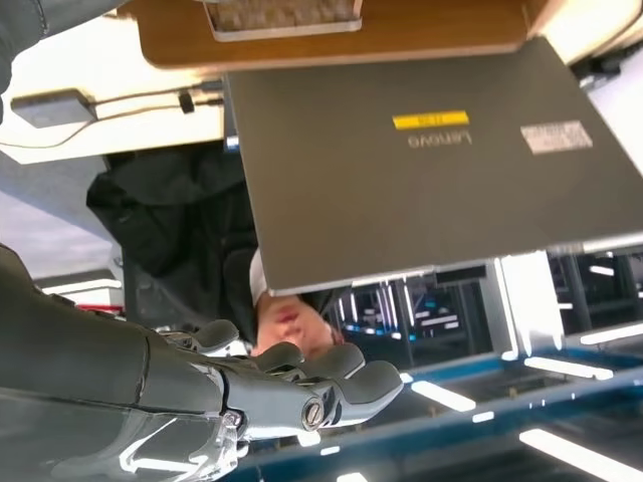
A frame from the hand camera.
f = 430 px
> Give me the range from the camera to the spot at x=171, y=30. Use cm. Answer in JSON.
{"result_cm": 17.5}
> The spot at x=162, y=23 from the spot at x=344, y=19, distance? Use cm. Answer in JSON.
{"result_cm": 7.6}
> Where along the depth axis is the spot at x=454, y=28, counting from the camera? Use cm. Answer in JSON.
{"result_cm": 21.0}
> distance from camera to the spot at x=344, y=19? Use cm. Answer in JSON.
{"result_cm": 16.0}
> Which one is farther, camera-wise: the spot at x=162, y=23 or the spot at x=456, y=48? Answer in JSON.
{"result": "spot at x=456, y=48"}
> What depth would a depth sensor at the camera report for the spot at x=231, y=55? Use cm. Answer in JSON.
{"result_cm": 18.0}
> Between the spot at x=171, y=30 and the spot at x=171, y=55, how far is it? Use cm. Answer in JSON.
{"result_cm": 1.1}
